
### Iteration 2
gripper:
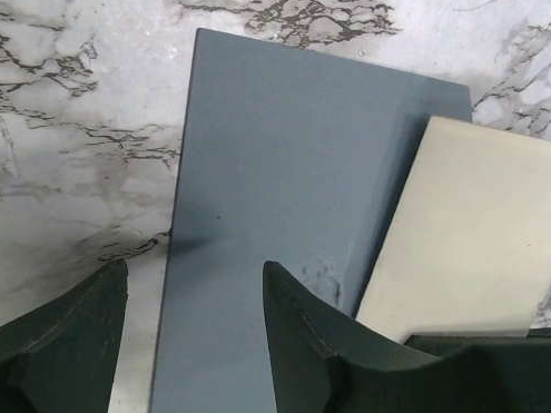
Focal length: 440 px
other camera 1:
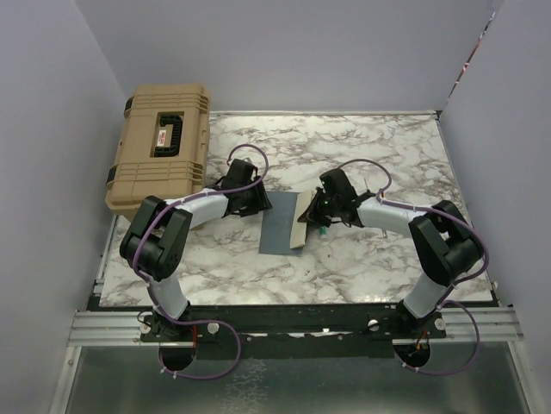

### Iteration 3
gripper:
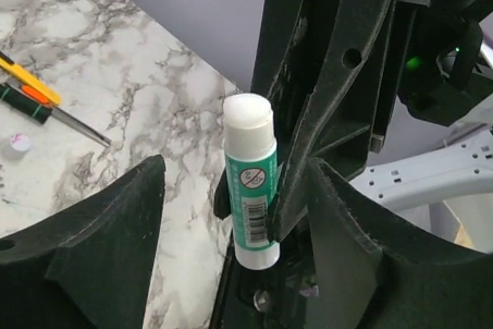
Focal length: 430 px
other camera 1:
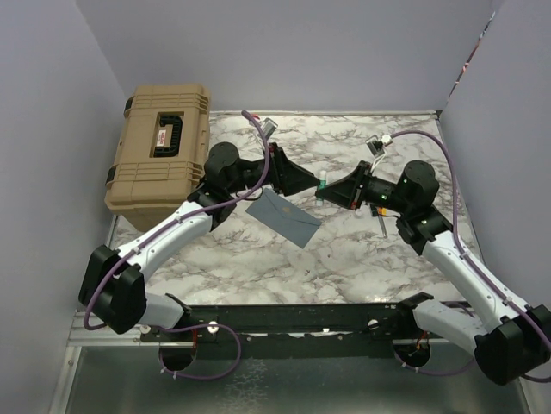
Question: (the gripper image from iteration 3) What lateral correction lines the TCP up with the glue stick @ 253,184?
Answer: I'd say 6 mm right.

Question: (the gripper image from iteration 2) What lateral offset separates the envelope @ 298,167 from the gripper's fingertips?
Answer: 41 mm right.

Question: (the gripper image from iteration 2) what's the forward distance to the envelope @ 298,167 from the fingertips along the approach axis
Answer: About 45 mm.

